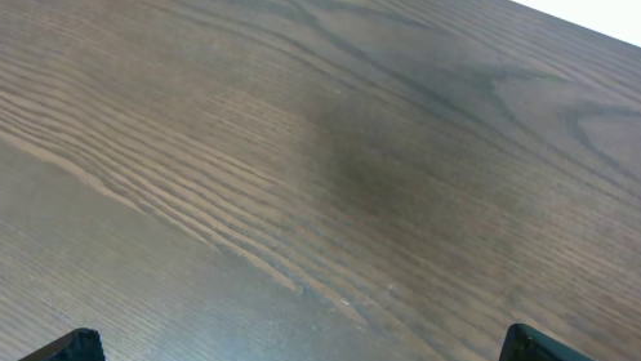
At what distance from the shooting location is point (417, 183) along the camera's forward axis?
38.0 cm

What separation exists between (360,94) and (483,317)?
8.85 inches

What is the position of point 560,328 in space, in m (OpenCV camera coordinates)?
(0.193, 0.119, 0.343)

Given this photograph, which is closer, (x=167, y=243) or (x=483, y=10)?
(x=167, y=243)

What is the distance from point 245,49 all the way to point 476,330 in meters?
0.333

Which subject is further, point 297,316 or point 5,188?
point 5,188

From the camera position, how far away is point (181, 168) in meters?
0.376

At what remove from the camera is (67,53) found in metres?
0.413

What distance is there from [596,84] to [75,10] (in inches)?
20.88

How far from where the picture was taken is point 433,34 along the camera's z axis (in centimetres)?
43.5

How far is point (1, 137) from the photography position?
38.0cm

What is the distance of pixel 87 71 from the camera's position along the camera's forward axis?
1.336ft

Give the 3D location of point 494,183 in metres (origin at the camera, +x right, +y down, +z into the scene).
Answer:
(0.154, 0.003, 0.383)

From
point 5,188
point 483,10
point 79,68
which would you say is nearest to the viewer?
point 5,188

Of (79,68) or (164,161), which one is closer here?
(164,161)

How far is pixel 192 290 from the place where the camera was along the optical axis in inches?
13.40

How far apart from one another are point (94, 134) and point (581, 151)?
17.75 inches

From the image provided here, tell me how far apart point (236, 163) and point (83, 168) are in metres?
0.143

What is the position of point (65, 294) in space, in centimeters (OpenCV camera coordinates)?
(-21.6, 9.7, 33.4)

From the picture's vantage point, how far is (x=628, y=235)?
37.2 cm

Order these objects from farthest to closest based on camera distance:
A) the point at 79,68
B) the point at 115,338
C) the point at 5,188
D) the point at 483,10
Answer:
the point at 483,10, the point at 79,68, the point at 5,188, the point at 115,338

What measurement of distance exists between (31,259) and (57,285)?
3.5cm

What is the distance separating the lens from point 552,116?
408mm
